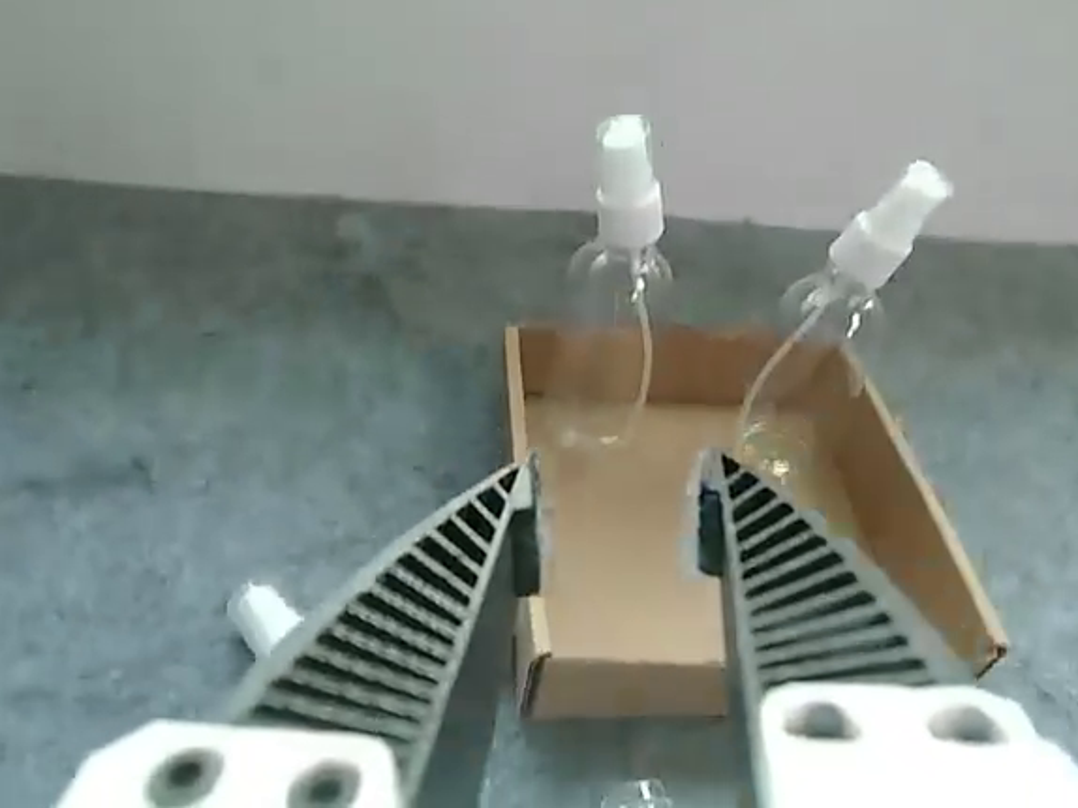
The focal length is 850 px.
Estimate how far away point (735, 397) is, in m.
0.384
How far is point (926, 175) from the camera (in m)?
0.276
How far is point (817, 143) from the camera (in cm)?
48.6
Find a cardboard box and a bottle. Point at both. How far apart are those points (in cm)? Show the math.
Cardboard box: pixel (620, 634), depth ≈ 29.0 cm
Bottle: pixel (620, 277), depth ≈ 29.9 cm
Difference across the image ≈ 12.2 cm
Depth difference = 29.9 − 29.0 = 0.9 cm
Total distance = √(difference across the image² + depth difference²) = √(12.2² + 0.9²) = 12.2 cm
